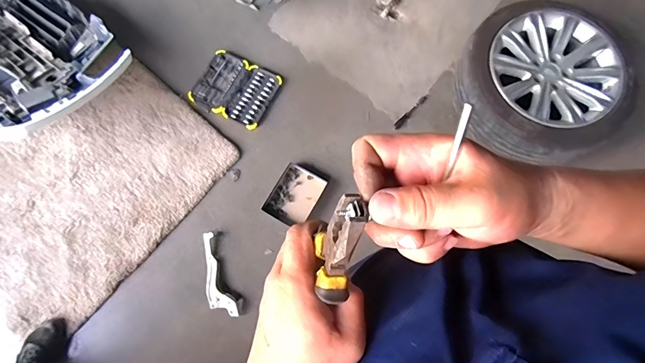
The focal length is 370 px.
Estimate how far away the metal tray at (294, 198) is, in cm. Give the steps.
Edges: (310, 171), (279, 221)
Real size: about 22.8 cm
Size in the image = sqrt((310 - 279)^2 + (221 - 171)^2) = 59 px
Distance = focal length * real size / size in the image = 370 * 22.8 / 59 = 143.0 cm
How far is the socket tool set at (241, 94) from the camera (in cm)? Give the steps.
Edges: (203, 73), (271, 105)
Real size: about 31.9 cm
Size in the image = sqrt((271 - 203)^2 + (105 - 73)^2) = 75 px
Distance = focal length * real size / size in the image = 370 * 31.9 / 75 = 157.4 cm
